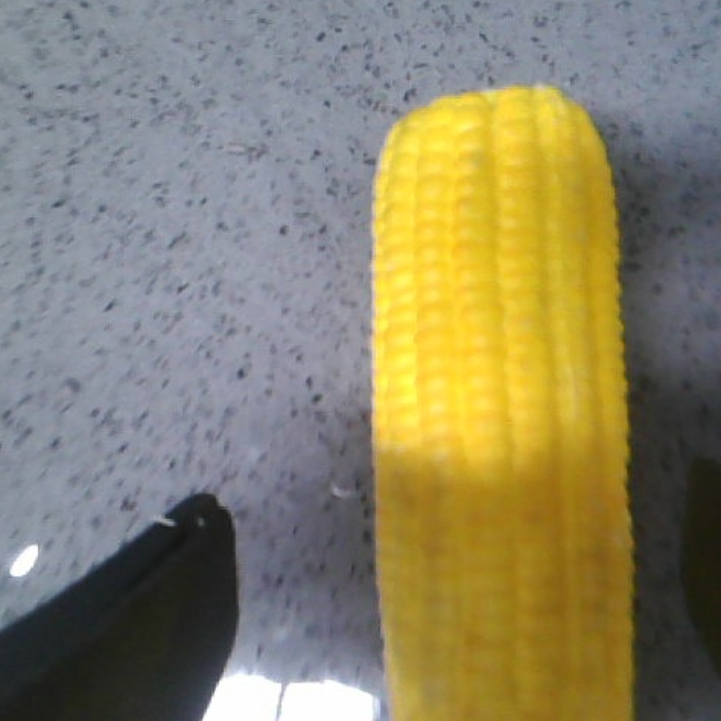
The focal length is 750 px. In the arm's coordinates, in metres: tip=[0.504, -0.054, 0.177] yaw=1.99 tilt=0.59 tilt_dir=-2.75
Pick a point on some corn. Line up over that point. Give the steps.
Corn: at (502, 403)
Spot straight below the gripper: (468, 541)
Error right in the picture ≈ 0.006 m
Error up in the picture ≈ 0.023 m
Picture right, in the arm's axes = (cos(yaw), sin(yaw)) = (cos(1.99), sin(1.99)) = (-0.407, 0.913)
Picture up, in the arm's axes = (-sin(yaw), cos(yaw)) = (-0.913, -0.407)
Move = error right * picture right + error up * picture up = 0.006 * (-0.407, 0.913) + 0.023 * (-0.913, -0.407) = (-0.023, -0.004) m
Goal = tip + move = (0.504, -0.054) + (-0.023, -0.004) = (0.481, -0.058) m
Distance to move = sqrt((-0.023)^2 + (-0.004)^2) = 0.023 m
Lined up to begin with (within 0.02 m)? 0.023 >= 0.02, so no
